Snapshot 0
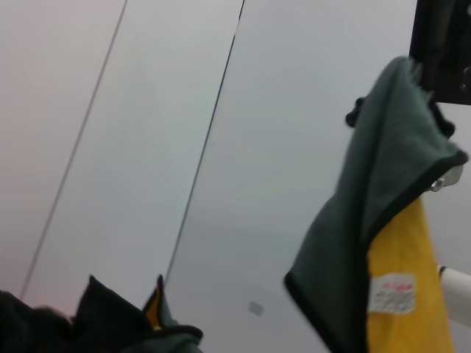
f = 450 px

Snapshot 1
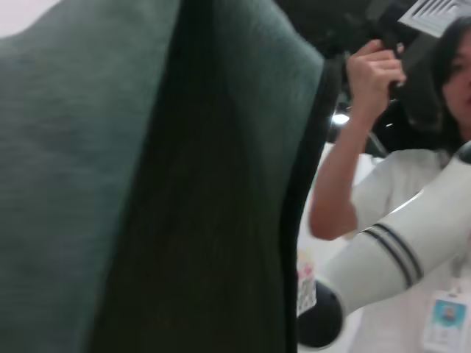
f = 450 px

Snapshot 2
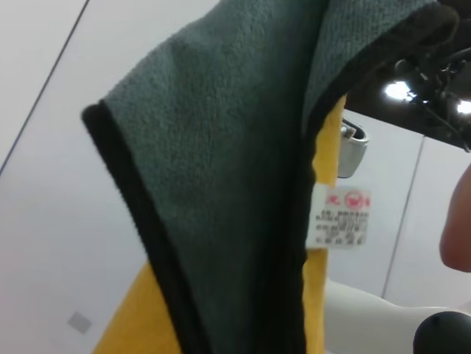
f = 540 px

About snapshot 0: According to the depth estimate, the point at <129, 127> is seventy-one centimetres from the camera.
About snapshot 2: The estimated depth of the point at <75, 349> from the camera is seventy-four centimetres.
